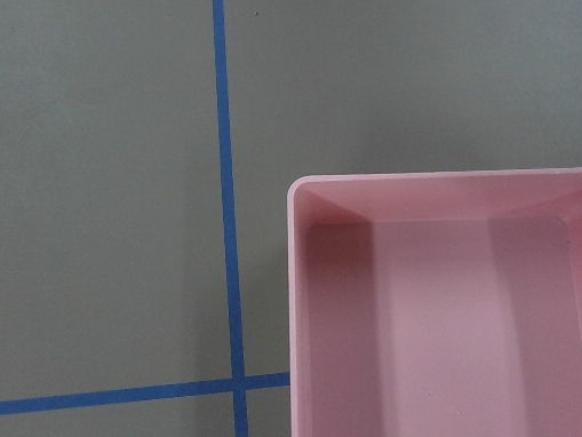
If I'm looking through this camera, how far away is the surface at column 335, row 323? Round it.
Roughly 42 centimetres.
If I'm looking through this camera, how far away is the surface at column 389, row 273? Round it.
Roughly 43 centimetres.
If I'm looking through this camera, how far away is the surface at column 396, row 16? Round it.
Roughly 49 centimetres.
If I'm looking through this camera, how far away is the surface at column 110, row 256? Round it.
Roughly 44 centimetres.
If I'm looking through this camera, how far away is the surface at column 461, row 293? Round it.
Roughly 43 centimetres.
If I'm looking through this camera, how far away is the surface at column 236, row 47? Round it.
Roughly 48 centimetres.
